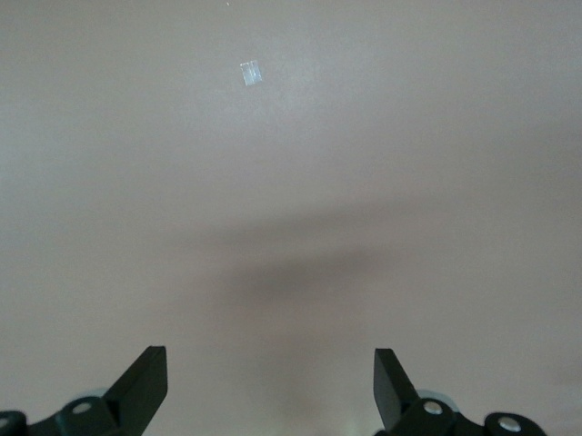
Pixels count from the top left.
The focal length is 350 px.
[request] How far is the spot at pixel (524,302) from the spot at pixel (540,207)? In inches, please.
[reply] 6.3in
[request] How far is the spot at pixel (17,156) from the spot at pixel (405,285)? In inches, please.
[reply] 24.5in
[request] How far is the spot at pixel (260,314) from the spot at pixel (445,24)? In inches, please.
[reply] 19.8in
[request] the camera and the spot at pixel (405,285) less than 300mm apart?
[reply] no
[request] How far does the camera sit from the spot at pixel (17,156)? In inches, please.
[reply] 20.4in
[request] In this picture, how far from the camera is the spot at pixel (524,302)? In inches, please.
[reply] 22.4in
